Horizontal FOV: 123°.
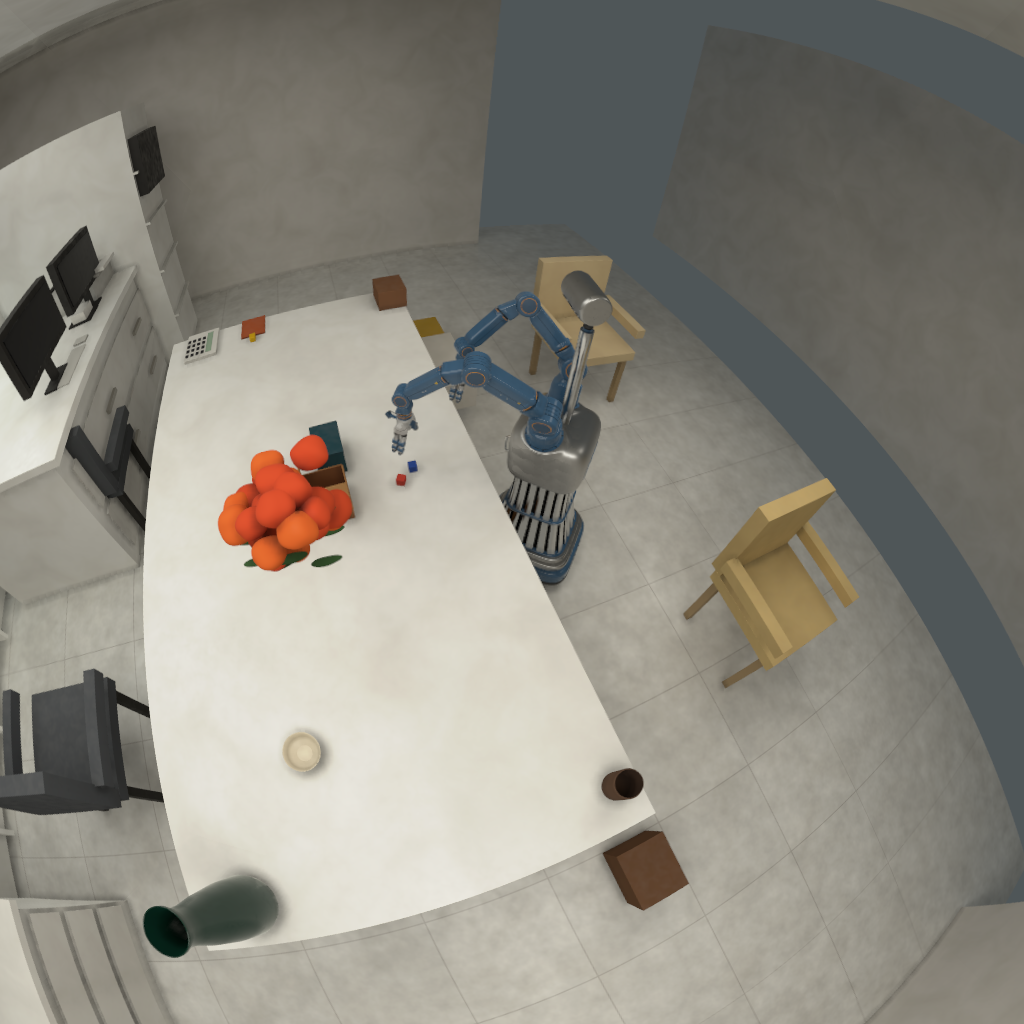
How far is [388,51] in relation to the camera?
9.417 feet

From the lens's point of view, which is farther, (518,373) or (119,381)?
(518,373)

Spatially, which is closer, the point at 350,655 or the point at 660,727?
the point at 350,655

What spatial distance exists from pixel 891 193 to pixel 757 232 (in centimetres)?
184.6

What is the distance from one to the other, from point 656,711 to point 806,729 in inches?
39.04

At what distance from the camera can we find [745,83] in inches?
135.07

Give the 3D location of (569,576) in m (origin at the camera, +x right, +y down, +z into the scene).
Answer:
(0.325, 0.364, 2.655)

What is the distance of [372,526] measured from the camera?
1813mm

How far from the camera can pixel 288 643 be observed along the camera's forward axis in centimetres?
149.7

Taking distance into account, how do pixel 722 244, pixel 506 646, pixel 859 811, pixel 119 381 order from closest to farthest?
1. pixel 506 646
2. pixel 859 811
3. pixel 119 381
4. pixel 722 244

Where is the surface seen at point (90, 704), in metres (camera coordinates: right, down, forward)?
(-1.710, 0.781, 1.275)

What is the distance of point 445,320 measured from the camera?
4020 millimetres

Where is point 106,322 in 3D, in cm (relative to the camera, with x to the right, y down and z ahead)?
(-263.5, -123.1, 211.7)

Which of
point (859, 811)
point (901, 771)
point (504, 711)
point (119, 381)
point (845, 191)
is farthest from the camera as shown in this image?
point (845, 191)

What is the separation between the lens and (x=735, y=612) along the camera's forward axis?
2.099m

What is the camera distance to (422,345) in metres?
2.521

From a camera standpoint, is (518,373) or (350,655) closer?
(350,655)

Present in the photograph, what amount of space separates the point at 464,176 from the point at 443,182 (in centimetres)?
24.7

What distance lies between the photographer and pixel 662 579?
2701mm

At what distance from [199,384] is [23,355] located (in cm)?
109.5

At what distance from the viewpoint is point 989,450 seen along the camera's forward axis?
2.666m

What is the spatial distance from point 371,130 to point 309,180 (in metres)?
0.808

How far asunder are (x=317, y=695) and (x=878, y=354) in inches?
207.58
